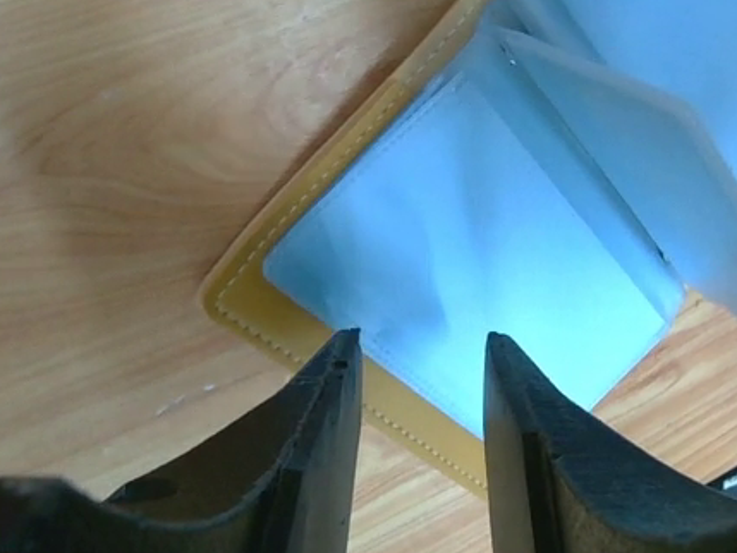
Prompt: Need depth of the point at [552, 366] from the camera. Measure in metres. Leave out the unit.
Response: 0.184

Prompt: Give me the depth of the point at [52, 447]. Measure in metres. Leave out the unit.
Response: 0.151

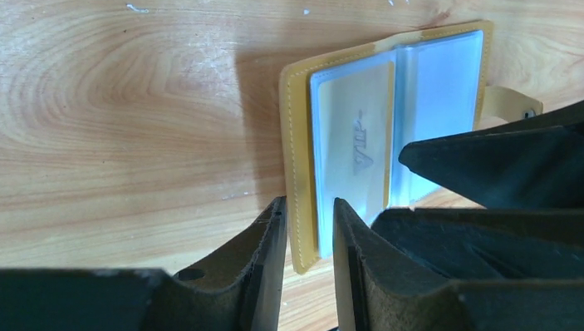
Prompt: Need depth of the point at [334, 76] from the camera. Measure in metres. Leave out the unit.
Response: 0.158

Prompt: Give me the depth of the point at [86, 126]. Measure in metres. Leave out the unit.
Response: 0.135

